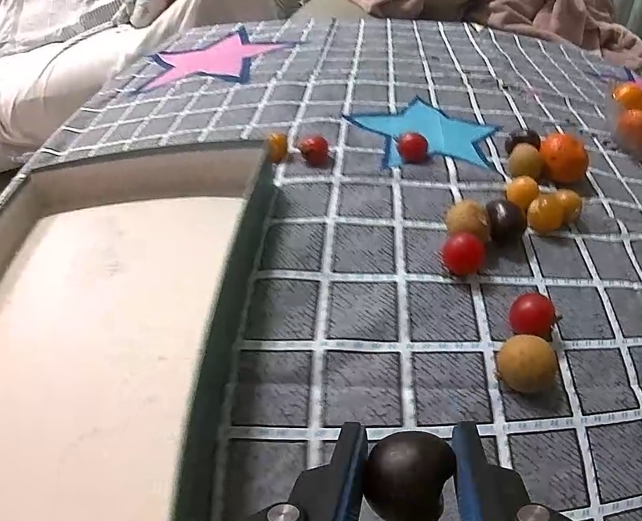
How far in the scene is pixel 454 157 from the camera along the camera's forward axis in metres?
0.297

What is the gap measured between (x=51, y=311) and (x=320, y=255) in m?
0.165

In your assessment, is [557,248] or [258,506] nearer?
[258,506]

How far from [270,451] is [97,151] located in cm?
32.6

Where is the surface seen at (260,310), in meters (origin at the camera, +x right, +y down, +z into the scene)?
(-0.030, 0.024, 0.207)

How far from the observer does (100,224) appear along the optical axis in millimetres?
266

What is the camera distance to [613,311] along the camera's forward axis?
19.4 centimetres

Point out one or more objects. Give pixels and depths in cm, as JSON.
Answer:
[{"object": "tray", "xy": [230, 296], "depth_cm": 18.7}]

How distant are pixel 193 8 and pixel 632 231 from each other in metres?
0.987

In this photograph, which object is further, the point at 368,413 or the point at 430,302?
the point at 430,302

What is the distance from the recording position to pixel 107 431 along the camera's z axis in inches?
6.44

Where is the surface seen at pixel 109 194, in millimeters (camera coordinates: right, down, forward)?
(-158, -53, 287)

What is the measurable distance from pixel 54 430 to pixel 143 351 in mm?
62

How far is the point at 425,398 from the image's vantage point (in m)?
0.169

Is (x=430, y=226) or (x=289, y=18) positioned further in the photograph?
(x=289, y=18)

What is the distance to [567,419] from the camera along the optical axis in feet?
0.505

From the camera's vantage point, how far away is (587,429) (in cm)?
15.0

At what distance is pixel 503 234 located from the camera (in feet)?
0.736
